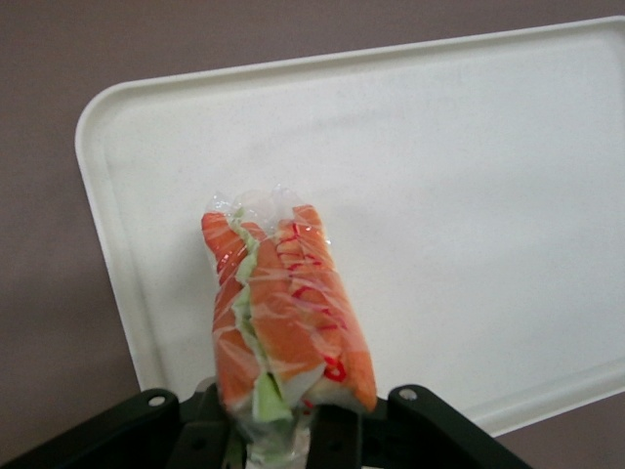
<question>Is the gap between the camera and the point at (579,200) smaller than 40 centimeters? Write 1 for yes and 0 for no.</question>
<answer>1</answer>
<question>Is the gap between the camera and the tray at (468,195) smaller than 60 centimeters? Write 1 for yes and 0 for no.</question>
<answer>1</answer>
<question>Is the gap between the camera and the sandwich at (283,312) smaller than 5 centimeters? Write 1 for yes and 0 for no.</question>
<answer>0</answer>
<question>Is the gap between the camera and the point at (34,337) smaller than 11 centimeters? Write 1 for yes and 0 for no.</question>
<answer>0</answer>
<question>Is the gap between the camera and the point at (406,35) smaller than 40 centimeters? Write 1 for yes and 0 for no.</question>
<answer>1</answer>
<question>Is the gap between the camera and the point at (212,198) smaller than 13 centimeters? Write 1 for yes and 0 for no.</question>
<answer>0</answer>
